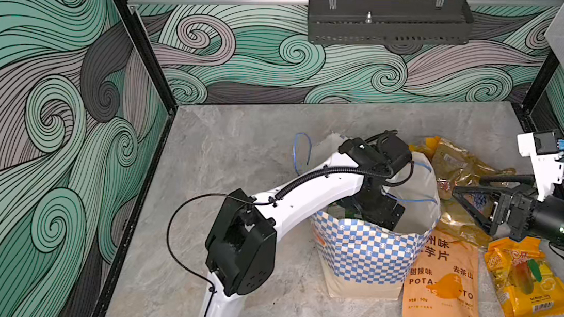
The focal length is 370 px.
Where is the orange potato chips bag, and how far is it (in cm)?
(445, 265), 86.6 cm
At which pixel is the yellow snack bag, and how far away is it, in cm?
(519, 269), 84.8 cm
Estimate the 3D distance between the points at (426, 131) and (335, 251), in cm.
59.5
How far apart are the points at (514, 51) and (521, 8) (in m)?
0.152
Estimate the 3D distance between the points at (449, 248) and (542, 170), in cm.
47.4
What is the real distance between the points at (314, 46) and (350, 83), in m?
0.174
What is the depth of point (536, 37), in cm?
110.7
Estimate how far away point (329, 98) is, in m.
1.267
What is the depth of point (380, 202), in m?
0.750
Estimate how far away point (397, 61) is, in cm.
118.1
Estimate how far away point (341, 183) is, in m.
0.580
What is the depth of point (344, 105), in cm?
127.3
